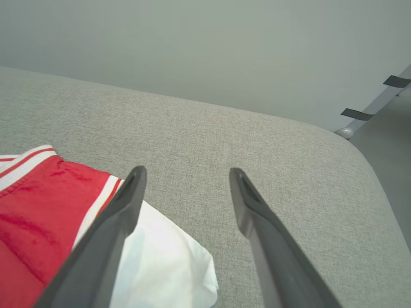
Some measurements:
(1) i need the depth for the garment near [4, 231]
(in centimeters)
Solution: 14.5
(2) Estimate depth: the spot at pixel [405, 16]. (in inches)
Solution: 13.1
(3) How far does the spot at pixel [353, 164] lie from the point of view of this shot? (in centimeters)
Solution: 31.2
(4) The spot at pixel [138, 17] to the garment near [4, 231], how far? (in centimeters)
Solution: 39.1
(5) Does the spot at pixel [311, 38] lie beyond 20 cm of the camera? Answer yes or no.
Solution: yes
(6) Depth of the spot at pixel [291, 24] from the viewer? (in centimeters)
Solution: 36.2
